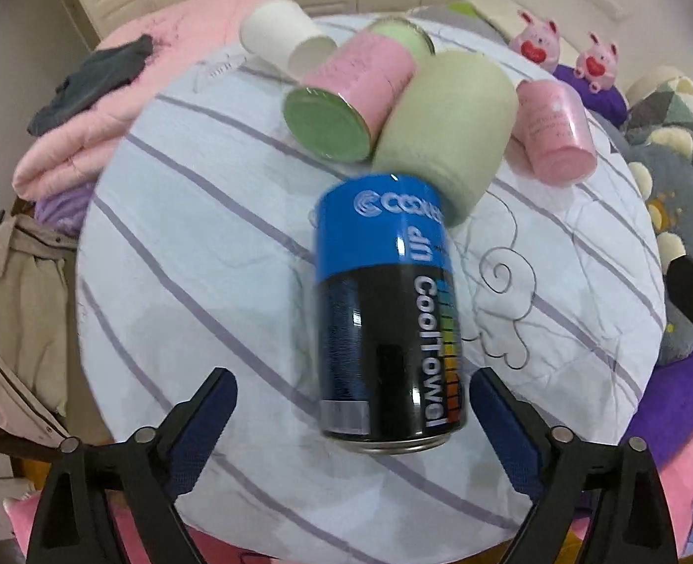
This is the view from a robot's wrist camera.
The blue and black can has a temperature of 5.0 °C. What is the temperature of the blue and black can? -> The blue and black can is at 5.0 °C.
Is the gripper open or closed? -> The gripper is open, with its two fingers apart.
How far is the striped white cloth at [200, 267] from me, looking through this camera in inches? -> Approx. 6.7 inches.
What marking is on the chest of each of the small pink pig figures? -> A red heart
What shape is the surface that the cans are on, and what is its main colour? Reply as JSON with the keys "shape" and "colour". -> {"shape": "round", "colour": "white"}
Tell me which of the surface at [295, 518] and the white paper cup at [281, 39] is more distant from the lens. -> The white paper cup at [281, 39].
